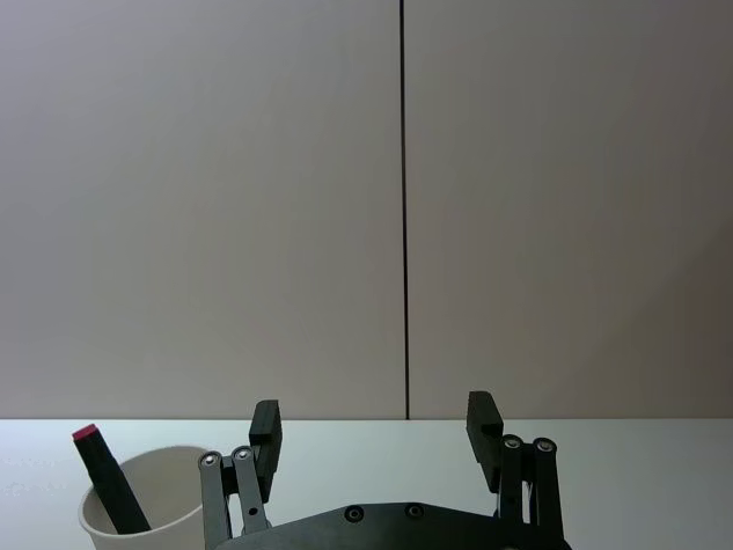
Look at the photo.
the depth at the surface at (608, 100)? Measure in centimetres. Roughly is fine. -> 46 cm.
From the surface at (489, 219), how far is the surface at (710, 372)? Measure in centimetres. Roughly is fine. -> 32 cm.
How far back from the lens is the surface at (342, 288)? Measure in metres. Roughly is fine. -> 0.53 m.
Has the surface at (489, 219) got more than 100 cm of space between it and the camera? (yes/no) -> No.
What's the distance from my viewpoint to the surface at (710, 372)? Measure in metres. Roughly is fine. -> 0.52 m.
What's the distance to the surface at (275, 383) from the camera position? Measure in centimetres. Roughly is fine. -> 56 cm.
